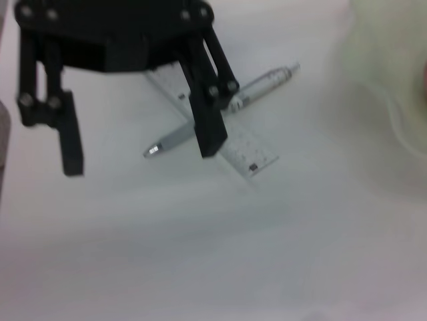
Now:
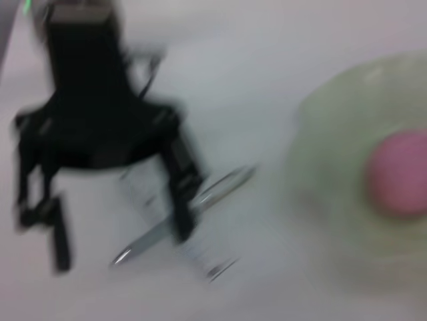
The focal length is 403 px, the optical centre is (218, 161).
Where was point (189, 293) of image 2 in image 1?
[223, 190]
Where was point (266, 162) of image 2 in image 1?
[313, 58]
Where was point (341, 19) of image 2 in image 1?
out of view
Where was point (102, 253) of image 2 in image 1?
[133, 146]
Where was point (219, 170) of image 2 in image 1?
[259, 65]
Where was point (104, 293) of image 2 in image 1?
[135, 185]
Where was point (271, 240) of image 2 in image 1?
[313, 141]
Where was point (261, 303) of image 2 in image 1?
[299, 203]
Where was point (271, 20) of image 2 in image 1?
out of view
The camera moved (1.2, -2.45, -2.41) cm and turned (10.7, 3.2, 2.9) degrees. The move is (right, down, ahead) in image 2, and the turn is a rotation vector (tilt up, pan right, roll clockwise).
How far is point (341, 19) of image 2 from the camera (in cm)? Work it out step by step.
Match in image 1: out of view, so can't triangulate
Depth by eye ≈ 49.4 cm
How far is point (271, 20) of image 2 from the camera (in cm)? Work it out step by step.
Match in image 1: out of view, so can't triangulate
Depth by eye ≈ 51.2 cm
